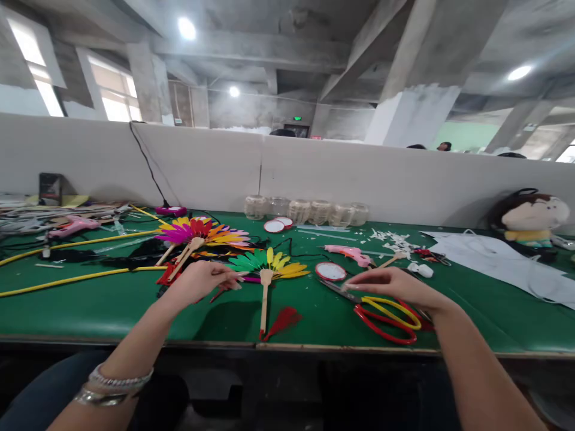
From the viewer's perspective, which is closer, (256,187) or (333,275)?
(333,275)

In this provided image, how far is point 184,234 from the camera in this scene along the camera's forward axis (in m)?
0.503

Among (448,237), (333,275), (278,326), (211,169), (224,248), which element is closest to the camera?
(278,326)

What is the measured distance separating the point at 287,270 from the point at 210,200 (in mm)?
516

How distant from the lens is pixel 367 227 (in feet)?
2.642

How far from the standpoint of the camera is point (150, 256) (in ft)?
1.468

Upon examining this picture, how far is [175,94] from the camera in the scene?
540.3 cm

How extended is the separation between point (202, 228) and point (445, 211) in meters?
1.014

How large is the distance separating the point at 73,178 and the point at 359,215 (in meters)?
1.218

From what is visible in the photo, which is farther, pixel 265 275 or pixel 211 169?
pixel 211 169

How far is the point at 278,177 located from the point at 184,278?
1.839ft

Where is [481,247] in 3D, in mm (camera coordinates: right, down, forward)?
(697, 153, 718)

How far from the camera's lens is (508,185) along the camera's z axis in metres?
0.809

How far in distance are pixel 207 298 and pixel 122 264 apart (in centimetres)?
23.7

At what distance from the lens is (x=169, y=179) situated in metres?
0.706

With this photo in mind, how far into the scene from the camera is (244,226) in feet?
2.242

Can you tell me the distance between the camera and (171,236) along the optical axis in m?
0.490

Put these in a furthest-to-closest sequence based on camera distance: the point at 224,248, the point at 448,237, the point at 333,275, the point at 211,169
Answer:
the point at 448,237, the point at 211,169, the point at 224,248, the point at 333,275

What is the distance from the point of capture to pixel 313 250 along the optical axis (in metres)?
0.563

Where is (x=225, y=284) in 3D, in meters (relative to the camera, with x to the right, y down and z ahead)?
(-0.111, 0.164, 0.330)

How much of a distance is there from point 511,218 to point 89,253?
1414 mm

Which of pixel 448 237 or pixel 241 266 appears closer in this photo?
pixel 241 266

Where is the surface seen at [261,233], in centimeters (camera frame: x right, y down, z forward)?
(-8.9, 8.1, 62.5)
